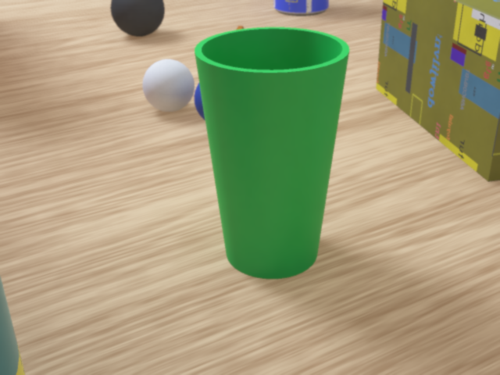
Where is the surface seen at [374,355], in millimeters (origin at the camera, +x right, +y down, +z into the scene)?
(51, 69, 265)

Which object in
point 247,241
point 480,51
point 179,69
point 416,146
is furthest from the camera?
point 179,69

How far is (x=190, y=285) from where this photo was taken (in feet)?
1.010

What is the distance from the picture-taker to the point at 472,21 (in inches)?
15.19

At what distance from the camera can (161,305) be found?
29.5cm

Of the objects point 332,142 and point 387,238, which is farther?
point 387,238

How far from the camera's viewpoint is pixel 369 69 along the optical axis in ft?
1.905

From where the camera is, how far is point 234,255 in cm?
31.4

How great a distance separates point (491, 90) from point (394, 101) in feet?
0.436

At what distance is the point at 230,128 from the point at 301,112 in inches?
1.22

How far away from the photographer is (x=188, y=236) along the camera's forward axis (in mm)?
345

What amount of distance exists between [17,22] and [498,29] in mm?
576

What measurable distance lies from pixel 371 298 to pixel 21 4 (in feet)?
2.302

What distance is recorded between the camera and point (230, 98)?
0.859 ft

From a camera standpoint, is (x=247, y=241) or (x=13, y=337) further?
(x=247, y=241)

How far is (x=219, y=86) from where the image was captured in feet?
0.861

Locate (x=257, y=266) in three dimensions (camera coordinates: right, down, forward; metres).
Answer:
(0.004, 0.038, 0.308)
